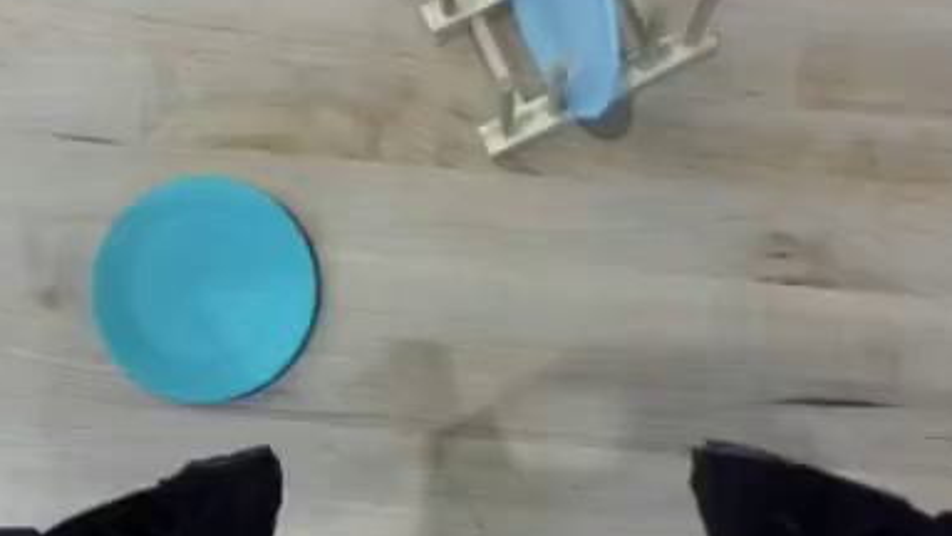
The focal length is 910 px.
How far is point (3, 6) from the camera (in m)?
0.470
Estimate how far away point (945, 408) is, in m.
0.460
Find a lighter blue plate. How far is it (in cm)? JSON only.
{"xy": [207, 276], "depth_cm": 46.3}
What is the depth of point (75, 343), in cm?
46.7
